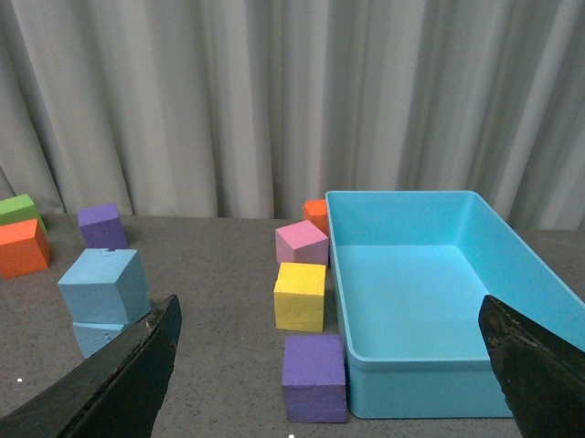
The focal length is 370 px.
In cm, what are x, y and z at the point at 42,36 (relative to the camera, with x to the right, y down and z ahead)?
(-38.2, -28.7, 55.0)

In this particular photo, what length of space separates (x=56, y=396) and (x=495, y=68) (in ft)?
2.245

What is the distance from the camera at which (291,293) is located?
0.429 meters

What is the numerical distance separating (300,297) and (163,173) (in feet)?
1.310

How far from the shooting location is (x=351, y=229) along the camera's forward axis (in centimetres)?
61.5

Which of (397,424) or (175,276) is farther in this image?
(175,276)

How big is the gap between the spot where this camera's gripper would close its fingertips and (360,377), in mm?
255

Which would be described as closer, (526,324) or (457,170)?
(526,324)

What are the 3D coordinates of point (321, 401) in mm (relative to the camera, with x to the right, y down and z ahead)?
(27, 168, 341)

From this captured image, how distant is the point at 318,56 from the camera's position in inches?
22.67

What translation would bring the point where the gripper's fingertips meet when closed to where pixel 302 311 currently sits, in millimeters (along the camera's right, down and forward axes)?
(3, 84, 341)

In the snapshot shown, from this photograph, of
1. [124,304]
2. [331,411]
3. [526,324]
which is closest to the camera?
[526,324]

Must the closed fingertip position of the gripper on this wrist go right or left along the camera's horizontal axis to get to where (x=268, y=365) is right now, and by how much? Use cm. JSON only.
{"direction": "left", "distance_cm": 3.6}

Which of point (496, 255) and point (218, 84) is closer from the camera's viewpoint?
point (496, 255)

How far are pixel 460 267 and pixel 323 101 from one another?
0.349 metres

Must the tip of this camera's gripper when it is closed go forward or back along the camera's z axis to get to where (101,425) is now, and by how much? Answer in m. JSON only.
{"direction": "back", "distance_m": 0.034}

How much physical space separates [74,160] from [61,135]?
4.8 centimetres

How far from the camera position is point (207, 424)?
0.359 metres

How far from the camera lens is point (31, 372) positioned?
0.413m

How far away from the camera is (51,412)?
0.060 metres

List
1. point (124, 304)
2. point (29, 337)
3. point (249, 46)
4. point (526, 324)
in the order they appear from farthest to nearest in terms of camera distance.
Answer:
1. point (249, 46)
2. point (29, 337)
3. point (124, 304)
4. point (526, 324)

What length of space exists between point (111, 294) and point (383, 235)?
1.386 ft

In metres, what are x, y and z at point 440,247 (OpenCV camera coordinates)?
(0.251, 0.041, 0.619)

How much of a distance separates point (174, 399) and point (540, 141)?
0.701 meters

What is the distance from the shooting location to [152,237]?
65.8 centimetres

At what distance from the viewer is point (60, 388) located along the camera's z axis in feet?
0.215

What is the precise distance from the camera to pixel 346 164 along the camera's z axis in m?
0.706
